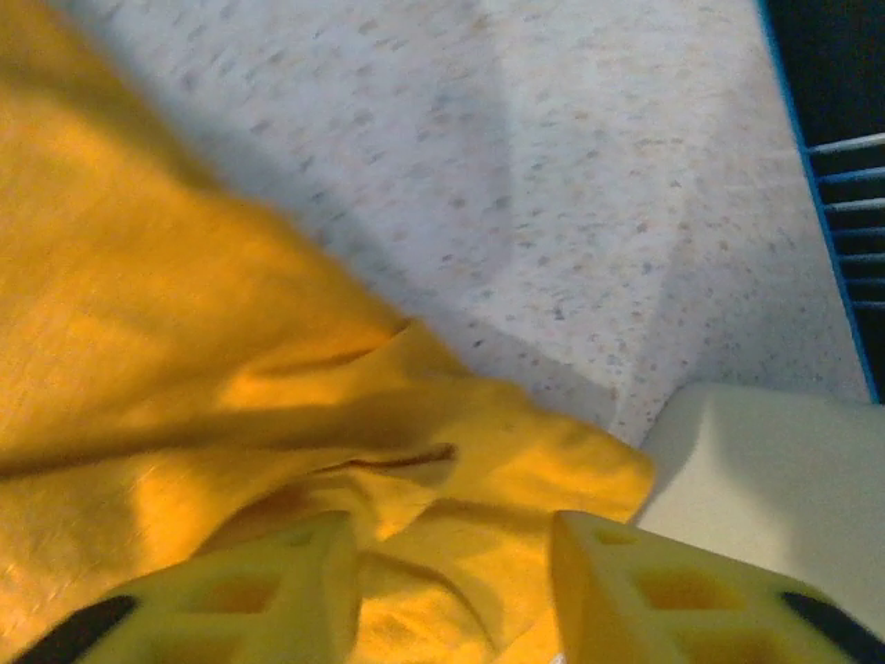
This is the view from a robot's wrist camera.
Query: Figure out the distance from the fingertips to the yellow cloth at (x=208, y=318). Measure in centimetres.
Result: Around 5.8 centimeters
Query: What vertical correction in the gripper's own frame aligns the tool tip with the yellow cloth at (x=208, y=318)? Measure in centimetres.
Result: 3.2 centimeters up
